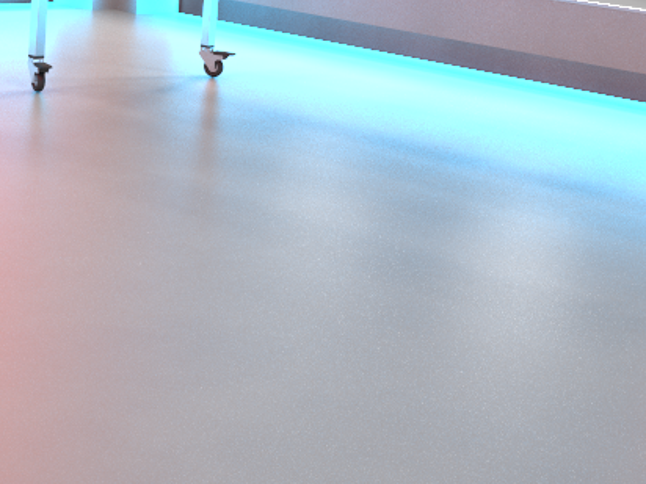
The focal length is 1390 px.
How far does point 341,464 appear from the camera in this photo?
1269 millimetres

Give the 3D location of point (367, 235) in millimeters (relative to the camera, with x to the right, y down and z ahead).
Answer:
(65, -10, 2040)

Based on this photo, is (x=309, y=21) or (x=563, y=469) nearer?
(x=563, y=469)

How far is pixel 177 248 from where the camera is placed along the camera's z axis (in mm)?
1882

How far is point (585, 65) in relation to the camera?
3673 millimetres

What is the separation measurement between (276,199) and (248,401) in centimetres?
84

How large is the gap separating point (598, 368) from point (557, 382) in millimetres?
79

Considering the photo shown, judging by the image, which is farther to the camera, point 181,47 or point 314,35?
point 314,35

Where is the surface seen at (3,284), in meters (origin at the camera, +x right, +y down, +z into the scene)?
(-0.38, 0.05, 1.66)

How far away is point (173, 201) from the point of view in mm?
2126

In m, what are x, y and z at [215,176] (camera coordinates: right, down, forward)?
(-0.18, -0.11, 2.31)

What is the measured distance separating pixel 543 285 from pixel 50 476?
88 centimetres

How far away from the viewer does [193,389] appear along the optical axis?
55.3 inches

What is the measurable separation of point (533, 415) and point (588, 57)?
7.09 ft

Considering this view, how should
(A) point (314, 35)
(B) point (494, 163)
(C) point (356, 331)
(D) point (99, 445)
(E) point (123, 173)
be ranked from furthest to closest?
(A) point (314, 35) → (B) point (494, 163) → (E) point (123, 173) → (C) point (356, 331) → (D) point (99, 445)

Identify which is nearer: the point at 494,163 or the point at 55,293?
the point at 55,293

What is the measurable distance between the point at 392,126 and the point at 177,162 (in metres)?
0.67

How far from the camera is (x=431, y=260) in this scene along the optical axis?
6.37ft

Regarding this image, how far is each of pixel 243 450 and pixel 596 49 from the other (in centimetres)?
237

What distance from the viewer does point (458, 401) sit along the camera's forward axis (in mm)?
1443

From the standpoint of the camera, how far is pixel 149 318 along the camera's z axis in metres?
1.60

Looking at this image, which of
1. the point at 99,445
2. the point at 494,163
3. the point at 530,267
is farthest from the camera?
the point at 494,163

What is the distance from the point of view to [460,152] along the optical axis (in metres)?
2.71
